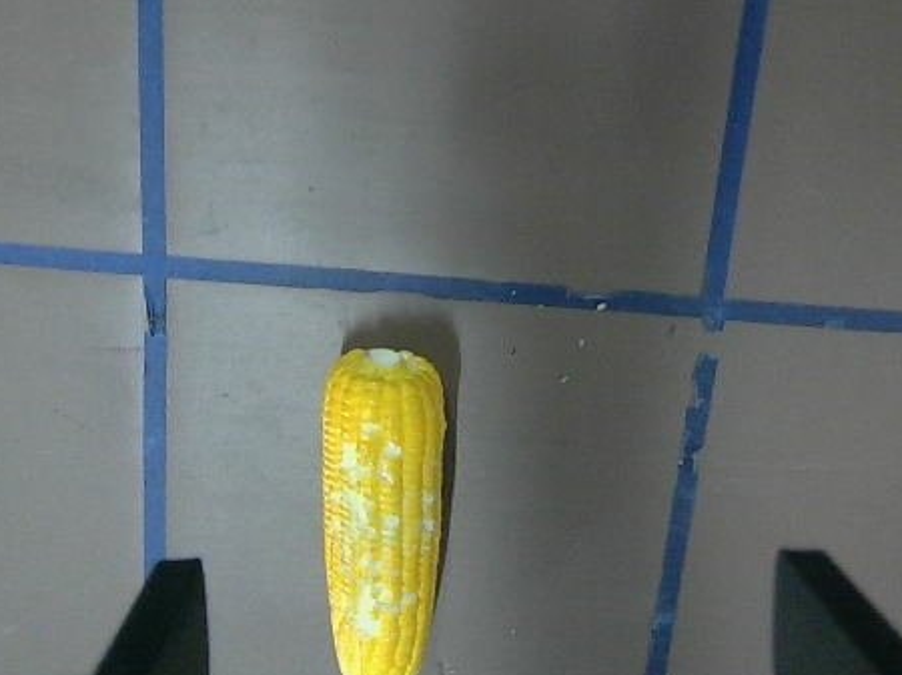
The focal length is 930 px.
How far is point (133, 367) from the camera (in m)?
0.409
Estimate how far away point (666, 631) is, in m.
0.441
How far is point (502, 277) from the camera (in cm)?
39.6
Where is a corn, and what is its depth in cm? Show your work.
Pixel: (385, 405)
Opposite edges: (325, 534), (439, 534)
Apparent size = 439 - 325 = 114 px
Actual size: about 4.7 cm
Distance = focal length * actual size / apparent size = 930 * 4.7 / 114 = 38.3 cm
